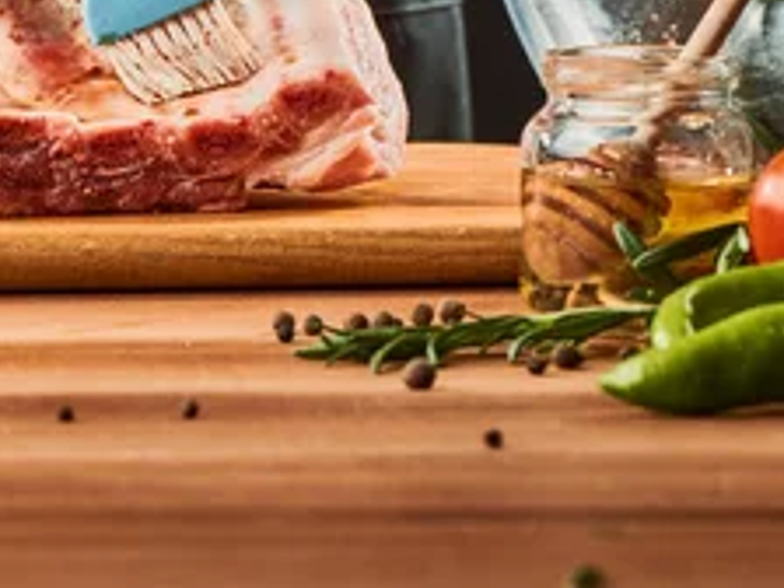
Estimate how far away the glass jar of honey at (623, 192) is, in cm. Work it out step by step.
Endpoints: (603, 46), (603, 301)
Physical size: about 16.8 cm
Apparent size = 301 - 46 = 255 px
Focal length: about 3500 px
Depth = focal length * physical size / apparent size = 3500 * 16.8 / 255 = 230.6 cm
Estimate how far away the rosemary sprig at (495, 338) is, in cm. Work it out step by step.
Endpoints: (295, 347), (646, 327)
Physical size: about 21.7 cm
Apparent size = sqrt((646 - 295)^2 + (347 - 327)^2) = 352 px
Depth = focal length * physical size / apparent size = 3500 * 21.7 / 352 = 215.8 cm
